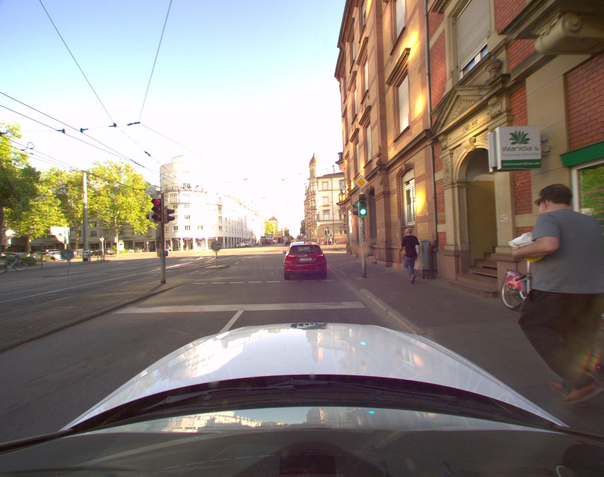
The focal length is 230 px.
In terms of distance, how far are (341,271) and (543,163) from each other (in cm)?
769

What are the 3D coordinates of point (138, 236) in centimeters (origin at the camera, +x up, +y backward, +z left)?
(18, -6563, 4856)

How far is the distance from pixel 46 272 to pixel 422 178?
72.2ft

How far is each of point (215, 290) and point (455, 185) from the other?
7.71 meters

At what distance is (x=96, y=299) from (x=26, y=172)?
73.4 ft

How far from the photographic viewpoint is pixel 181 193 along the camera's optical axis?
5861 centimetres

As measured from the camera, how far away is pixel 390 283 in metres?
7.01

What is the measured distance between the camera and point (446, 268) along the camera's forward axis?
6.64 metres

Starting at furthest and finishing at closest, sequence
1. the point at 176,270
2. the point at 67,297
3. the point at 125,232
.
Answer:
the point at 125,232 → the point at 176,270 → the point at 67,297

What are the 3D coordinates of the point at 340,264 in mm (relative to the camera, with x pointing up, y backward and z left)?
(-1580, -13329, -2014)

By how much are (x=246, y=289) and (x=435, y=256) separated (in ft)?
20.1

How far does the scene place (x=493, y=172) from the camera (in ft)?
13.2

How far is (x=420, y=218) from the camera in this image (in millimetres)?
8160

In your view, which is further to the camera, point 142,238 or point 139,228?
point 142,238

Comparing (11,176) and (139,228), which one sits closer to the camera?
(11,176)

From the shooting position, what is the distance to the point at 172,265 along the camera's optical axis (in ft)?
50.6

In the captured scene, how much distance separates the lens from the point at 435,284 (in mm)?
6468

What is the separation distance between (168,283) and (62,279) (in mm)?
5973

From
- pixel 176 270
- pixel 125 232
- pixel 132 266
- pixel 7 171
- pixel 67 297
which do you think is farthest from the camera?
pixel 125 232

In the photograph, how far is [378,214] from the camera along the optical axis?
11546 millimetres

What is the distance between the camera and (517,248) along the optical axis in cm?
205

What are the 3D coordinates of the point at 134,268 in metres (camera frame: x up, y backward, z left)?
(-1.95, -14.19, 10.80)

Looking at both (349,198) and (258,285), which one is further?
(349,198)
